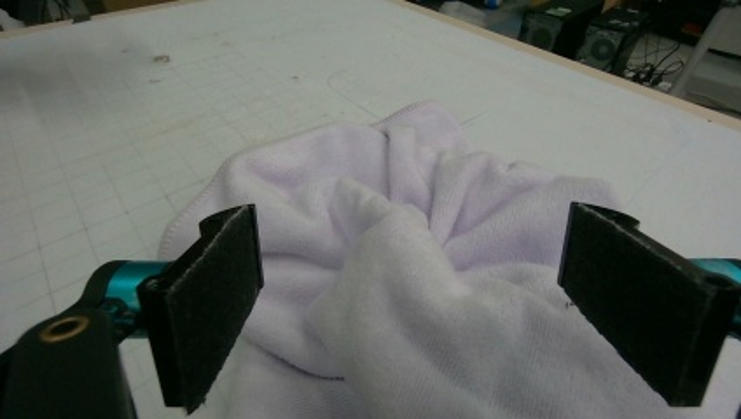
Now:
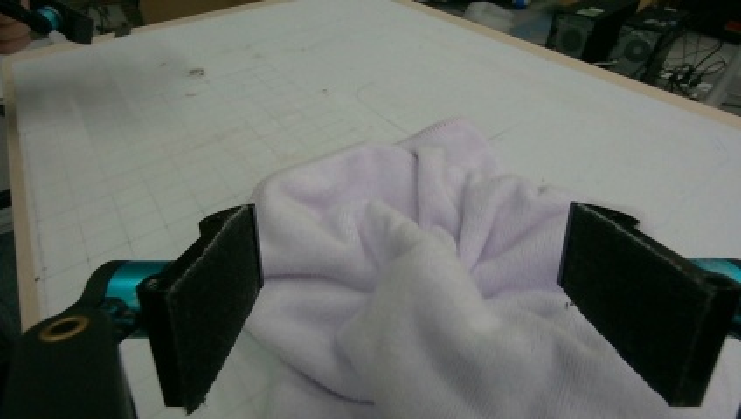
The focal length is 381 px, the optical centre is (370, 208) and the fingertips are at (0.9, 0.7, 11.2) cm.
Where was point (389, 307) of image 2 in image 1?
[358, 278]
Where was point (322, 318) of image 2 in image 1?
[290, 296]
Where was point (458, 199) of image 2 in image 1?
[430, 177]
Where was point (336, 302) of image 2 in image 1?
[305, 280]
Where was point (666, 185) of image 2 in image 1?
[632, 165]
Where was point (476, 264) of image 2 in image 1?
[448, 239]
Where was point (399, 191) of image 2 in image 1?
[370, 169]
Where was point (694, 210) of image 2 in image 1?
[658, 188]
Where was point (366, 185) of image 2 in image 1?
[336, 164]
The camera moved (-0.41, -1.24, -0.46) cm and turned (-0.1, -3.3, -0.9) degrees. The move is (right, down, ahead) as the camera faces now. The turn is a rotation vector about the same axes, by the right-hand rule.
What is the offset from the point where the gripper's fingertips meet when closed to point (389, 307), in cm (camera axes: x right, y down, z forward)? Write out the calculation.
In image 1: (358, 278)
Lens distortion: small
With the camera's turn undone = (358, 278) rotated by (0.1, 3.3, 0.9) degrees = (379, 277)
Disparity in y = 277 − 307 = -30 px
Pixels from centre = 277 − 208 = 69 px
Depth = (focal length × move down − pixels from centre × move ahead) ÷ disparity = (381 × (-1.24) − 69 × (-0.46)) ÷ (-30) = (-472.44 − (-31.74)) ÷ (-30) = -440.7 ÷ (-30) = 14.7 cm
Right of the camera = (x − centre x) × depth ÷ focal length = (389 − 370) × 14.7 ÷ 381 = 0.7 cm
Down from the camera = (y − centre y) × depth ÷ focal length = (307 − 208) × 14.7 ÷ 381 = 3.8 cm
Offset = (right, down, depth) − fingertips = (0.7, 3.8, 14.7) − (0.9, 0.7, 11.2) = (-0.2, 3.1, 3.5) cm
Is that point where the fingertips would close? no
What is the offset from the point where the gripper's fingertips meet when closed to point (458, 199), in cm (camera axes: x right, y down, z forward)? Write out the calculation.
In image 1: (430, 177)
Lens distortion: small
With the camera's turn undone = (430, 177) rotated by (0.1, 3.3, 0.9) degrees = (453, 177)
Disparity in y = 177 − 199 = -22 px
Pixels from centre = 177 − 208 = -31 px
Depth = (focal length × move down − pixels from centre × move ahead) ÷ disparity = (381 × (-1.24) − (-31) × (-0.46)) ÷ (-22) = (-472.44 − 14.26) ÷ (-22) = -486.7 ÷ (-22) = 22.1 cm
Right of the camera = (x − centre x) × depth ÷ focal length = (458 − 370) × 22.1 ÷ 381 = 5.1 cm
Down from the camera = (y − centre y) × depth ÷ focal length = (199 − 208) × 22.1 ÷ 381 = -0.5 cm
Offset = (right, down, depth) − fingertips = (5.1, -0.5, 22.1) − (0.9, 0.7, 11.2) = (4.2, -1.2, 10.9) cm
Is that point where the fingertips would close? no
